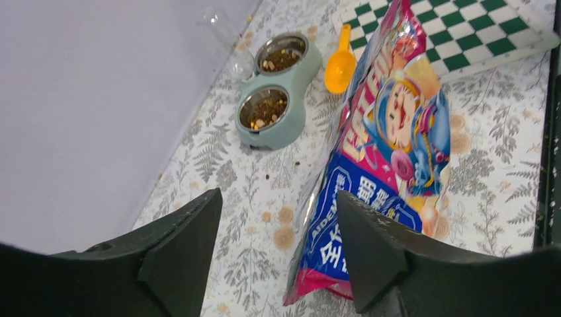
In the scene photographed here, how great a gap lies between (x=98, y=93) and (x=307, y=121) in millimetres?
424

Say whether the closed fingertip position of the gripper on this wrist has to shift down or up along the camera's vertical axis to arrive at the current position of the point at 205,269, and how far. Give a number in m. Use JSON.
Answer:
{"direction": "down", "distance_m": 0.027}

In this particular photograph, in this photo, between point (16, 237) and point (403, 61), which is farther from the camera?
point (16, 237)

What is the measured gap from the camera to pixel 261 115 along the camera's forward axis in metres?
0.61

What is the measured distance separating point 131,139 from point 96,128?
0.255ft

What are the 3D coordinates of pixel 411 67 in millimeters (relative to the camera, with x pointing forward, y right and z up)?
(297, 136, 99)

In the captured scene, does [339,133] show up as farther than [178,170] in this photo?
No

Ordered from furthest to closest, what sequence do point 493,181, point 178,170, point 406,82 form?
point 178,170 > point 493,181 > point 406,82

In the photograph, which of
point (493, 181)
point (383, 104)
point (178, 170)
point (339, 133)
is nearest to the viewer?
point (339, 133)

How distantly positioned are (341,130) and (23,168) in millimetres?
547

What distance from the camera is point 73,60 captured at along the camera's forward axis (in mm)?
515

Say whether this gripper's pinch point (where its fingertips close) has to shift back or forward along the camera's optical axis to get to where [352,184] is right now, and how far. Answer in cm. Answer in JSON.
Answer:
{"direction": "forward", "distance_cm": 8.5}

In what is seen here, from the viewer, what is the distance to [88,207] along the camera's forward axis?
0.58 meters

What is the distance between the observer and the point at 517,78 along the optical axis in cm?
47.2

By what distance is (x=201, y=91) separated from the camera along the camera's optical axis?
0.78m

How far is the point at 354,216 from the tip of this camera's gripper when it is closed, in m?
0.04

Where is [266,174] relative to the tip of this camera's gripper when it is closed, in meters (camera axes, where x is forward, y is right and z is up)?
(0.428, -0.028, -0.008)

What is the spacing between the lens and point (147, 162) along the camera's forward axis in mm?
680

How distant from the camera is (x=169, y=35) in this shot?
2.212ft

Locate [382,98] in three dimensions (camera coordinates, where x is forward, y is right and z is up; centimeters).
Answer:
(27.6, 9.7, 6.2)

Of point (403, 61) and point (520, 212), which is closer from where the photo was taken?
point (403, 61)

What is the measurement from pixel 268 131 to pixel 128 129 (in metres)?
0.32

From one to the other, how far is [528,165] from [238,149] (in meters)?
0.51

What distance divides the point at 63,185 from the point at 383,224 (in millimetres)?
626

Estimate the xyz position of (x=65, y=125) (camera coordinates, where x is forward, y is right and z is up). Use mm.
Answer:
(521, -400, 67)

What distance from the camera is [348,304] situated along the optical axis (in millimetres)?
411

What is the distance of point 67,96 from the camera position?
516mm
